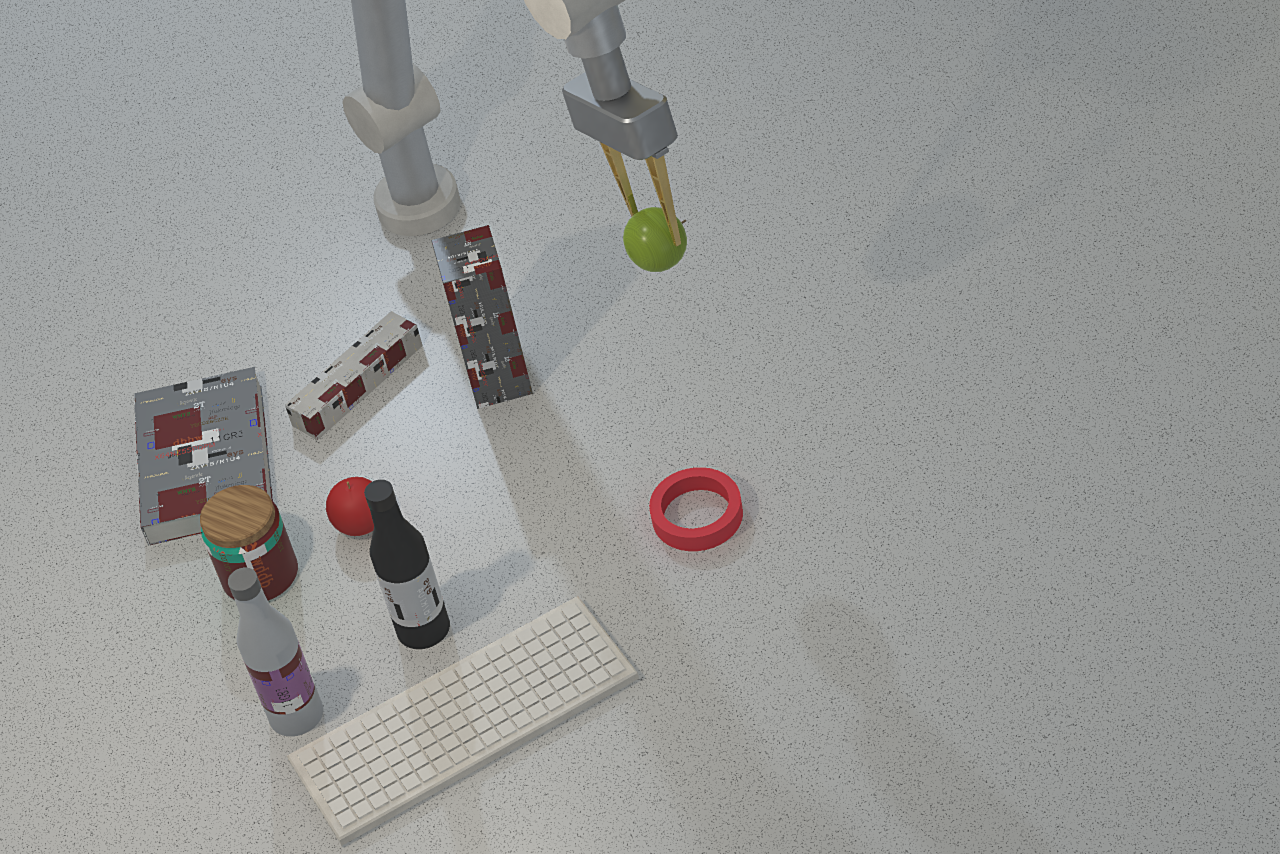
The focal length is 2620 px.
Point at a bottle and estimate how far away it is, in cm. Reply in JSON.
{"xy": [274, 659], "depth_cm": 269.9}
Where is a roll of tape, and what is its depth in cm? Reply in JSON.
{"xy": [701, 534], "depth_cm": 287.3}
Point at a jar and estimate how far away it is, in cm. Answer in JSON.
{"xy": [248, 538], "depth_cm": 284.8}
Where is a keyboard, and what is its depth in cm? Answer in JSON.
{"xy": [460, 719], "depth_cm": 275.7}
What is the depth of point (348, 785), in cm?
272.0
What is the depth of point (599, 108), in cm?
269.9
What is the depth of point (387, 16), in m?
3.031
